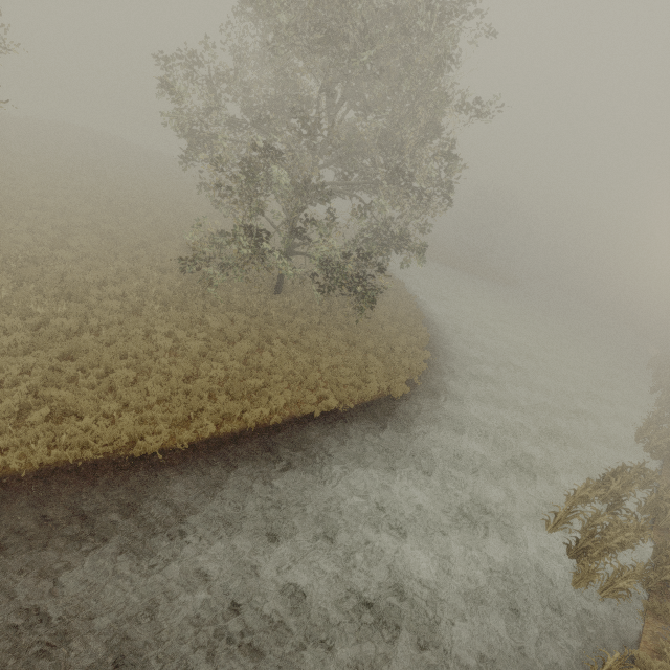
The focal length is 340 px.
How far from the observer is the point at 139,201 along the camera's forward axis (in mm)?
26016

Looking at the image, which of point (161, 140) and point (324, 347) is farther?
point (161, 140)

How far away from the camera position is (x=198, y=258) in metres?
15.0

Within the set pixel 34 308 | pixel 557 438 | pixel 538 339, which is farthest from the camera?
pixel 538 339

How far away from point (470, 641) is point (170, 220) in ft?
93.1

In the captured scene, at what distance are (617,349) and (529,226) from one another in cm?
3297

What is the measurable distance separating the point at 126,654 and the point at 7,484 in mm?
4701

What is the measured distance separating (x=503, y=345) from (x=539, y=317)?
18.8 meters

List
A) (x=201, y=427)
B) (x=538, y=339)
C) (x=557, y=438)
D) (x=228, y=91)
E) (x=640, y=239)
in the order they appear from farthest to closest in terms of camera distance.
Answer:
(x=640, y=239) → (x=538, y=339) → (x=557, y=438) → (x=228, y=91) → (x=201, y=427)

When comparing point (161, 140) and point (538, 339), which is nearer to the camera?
point (538, 339)

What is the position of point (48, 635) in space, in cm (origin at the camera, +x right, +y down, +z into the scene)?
(-521, 547, 609)

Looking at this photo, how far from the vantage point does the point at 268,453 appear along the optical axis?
10961 millimetres

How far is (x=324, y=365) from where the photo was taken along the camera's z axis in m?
15.6

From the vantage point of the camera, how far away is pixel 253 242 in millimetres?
13047

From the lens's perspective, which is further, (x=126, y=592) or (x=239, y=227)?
(x=239, y=227)

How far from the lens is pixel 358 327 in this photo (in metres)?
20.5

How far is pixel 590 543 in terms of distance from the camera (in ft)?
35.8

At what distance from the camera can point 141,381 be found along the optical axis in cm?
1126

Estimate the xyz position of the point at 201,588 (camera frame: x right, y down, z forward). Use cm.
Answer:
(-297, 565, 745)
